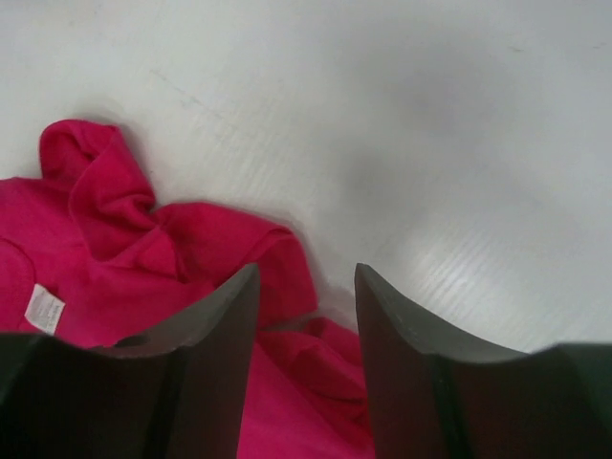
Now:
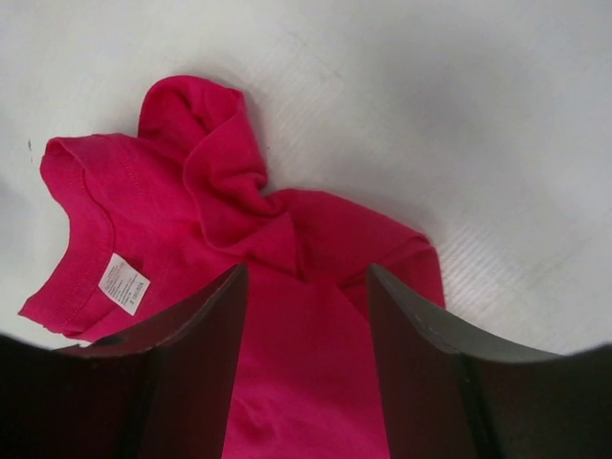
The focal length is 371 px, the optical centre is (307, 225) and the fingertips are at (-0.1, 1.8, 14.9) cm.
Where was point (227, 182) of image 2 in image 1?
[111, 205]
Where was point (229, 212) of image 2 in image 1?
[111, 231]
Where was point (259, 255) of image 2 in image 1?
[145, 264]
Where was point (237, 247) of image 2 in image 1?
[117, 260]
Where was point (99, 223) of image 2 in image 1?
[16, 259]
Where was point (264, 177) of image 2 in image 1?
[150, 197]
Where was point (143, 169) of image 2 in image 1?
[35, 205]
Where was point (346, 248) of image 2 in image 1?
[223, 248]
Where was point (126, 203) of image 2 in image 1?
[25, 236]
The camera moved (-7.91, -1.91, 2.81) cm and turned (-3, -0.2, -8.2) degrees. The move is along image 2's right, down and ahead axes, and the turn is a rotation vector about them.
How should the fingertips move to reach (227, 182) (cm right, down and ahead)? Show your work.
In image 1: (111, 205)
Lens distortion: small
Corrected for the turn = (111, 205) rotated by (3, 0.2, 8.2) degrees = (118, 158)
Disparity in x = 118 - 227 = -109 px
Pixels from centre = 118 - 307 = -189 px
Depth = (focal length * move right - pixels from centre * move ahead) / disparity = (371 * (-7.91) - (-189) * 2.81) / (-109) = (-2934.61 - (-531.09)) / (-109) = -2403.52 / (-109) = 22.1 cm
Right of the camera = (x - centre x) * depth / focal length = (227 - 307) * 22.1 / 371 = -4.8 cm
Down from the camera = (y - centre y) * depth / focal length = (182 - 225) * 22.1 / 371 = -2.6 cm
From the fingertips = (right, down, depth) - fingertips = (-4.8, -2.6, 22.1) - (-0.1, 1.8, 14.9) = (-4.7, -4.4, 7.2) cm
Between the fingers? no
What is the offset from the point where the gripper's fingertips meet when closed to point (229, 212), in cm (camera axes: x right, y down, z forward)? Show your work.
In image 1: (111, 231)
Lens distortion: small
Corrected for the turn = (111, 231) rotated by (3, 0.2, 8.2) degrees = (115, 184)
Disparity in x = 115 - 229 = -114 px
Pixels from centre = 115 - 307 = -192 px
Depth = (focal length * move right - pixels from centre * move ahead) / disparity = (371 * (-7.91) - (-192) * 2.81) / (-114) = (-2934.61 - (-539.52)) / (-114) = -2395.09 / (-114) = 21.0 cm
Right of the camera = (x - centre x) * depth / focal length = (229 - 307) * 21.0 / 371 = -4.4 cm
Down from the camera = (y - centre y) * depth / focal length = (212 - 225) * 21.0 / 371 = -0.7 cm
From the fingertips = (right, down, depth) - fingertips = (-4.4, -0.7, 21.0) - (-0.1, 1.8, 14.9) = (-4.3, -2.5, 6.1) cm
Between the fingers? no
